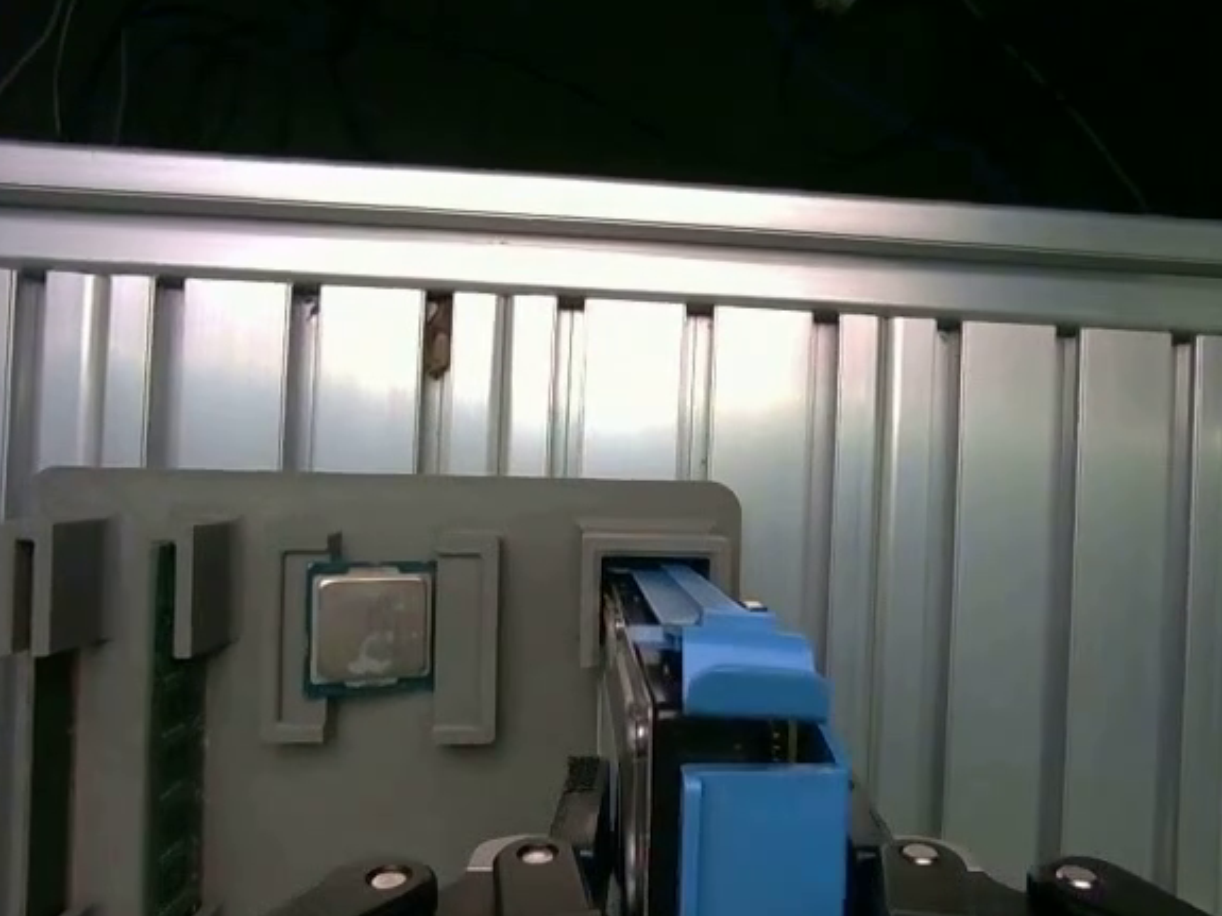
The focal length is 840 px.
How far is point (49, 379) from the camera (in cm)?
24.7
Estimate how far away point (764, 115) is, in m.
1.073
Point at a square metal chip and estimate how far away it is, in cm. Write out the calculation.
Location: (370, 628)
Endpoints: (369, 564), (369, 691)
Apparent size = 691 - 564 = 127 px
Actual size: about 3.6 cm
Distance = focal length * actual size / apparent size = 840 * 3.6 / 127 = 23.8 cm
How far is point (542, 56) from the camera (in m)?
1.050
